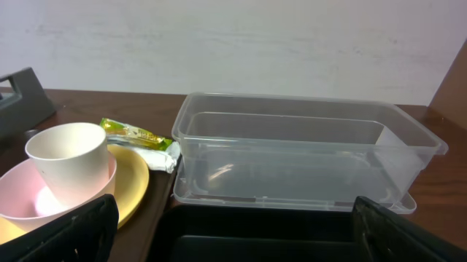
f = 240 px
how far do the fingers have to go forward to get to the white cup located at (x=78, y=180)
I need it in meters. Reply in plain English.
The gripper's remaining advance to be level with the white cup located at (x=78, y=180) is 0.130 m.

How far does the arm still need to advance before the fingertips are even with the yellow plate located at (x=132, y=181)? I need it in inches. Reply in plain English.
The yellow plate located at (x=132, y=181) lies ahead of the gripper tips, along the gripper axis, by 7.2 in.

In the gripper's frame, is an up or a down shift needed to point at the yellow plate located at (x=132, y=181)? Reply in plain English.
In gripper coordinates, pointing straight at the yellow plate located at (x=132, y=181) requires the gripper to move down.

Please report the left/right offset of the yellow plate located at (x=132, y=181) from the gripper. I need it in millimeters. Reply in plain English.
The left/right gap between the gripper fingers and the yellow plate located at (x=132, y=181) measures 132 mm left.

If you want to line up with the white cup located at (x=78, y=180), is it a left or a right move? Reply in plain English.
In this image, the white cup located at (x=78, y=180) sits on the gripper's left.

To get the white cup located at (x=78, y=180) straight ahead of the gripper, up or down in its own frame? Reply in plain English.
In the gripper's own frame, pointing straight at the white cup located at (x=78, y=180) requires the gripper to move down.

